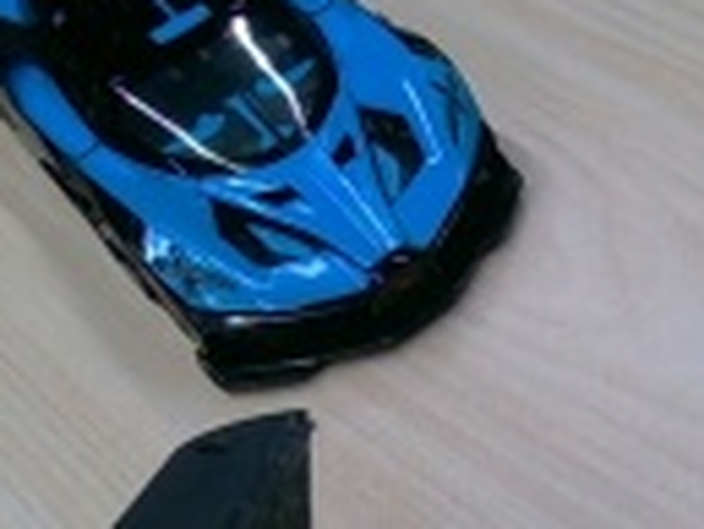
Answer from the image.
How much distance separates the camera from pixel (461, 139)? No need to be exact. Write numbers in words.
eight inches
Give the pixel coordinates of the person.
no person in view
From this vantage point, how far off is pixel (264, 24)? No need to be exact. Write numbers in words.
nine inches
